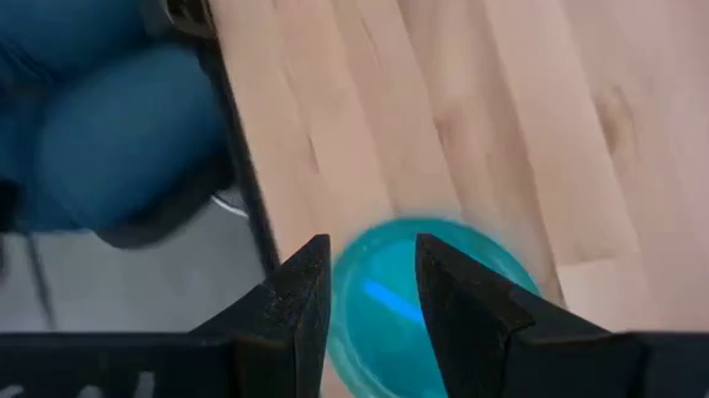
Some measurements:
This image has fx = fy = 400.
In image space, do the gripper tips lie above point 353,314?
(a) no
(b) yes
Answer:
b
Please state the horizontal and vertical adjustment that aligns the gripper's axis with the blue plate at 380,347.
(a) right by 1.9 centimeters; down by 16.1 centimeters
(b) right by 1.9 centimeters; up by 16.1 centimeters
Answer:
a
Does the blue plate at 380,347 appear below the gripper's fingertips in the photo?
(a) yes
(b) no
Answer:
a
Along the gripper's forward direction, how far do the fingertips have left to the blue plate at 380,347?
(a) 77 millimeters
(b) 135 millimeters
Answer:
b
